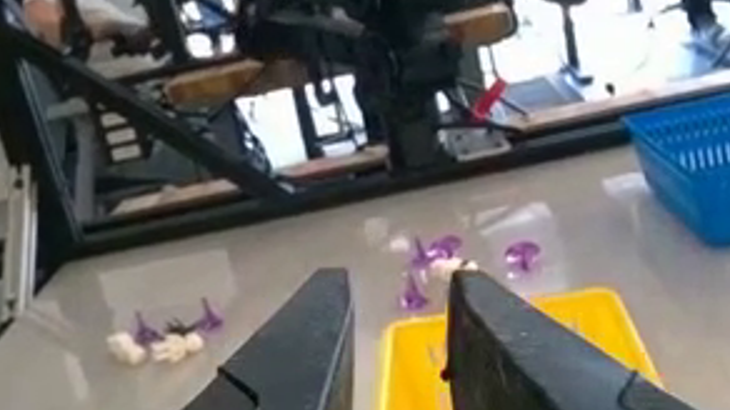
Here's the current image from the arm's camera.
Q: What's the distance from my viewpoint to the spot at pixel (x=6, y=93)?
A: The camera is 75.3 centimetres from the spot at pixel (x=6, y=93).
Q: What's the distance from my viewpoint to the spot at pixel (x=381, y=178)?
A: The camera is 79.9 centimetres from the spot at pixel (x=381, y=178).
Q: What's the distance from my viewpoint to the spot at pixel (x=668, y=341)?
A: The camera is 42.7 centimetres from the spot at pixel (x=668, y=341).
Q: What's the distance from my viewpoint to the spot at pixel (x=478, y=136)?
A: The camera is 82.9 centimetres from the spot at pixel (x=478, y=136).
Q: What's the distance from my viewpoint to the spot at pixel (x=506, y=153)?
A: The camera is 78.8 centimetres from the spot at pixel (x=506, y=153).
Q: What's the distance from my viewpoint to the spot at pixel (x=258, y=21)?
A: The camera is 87.6 centimetres from the spot at pixel (x=258, y=21).
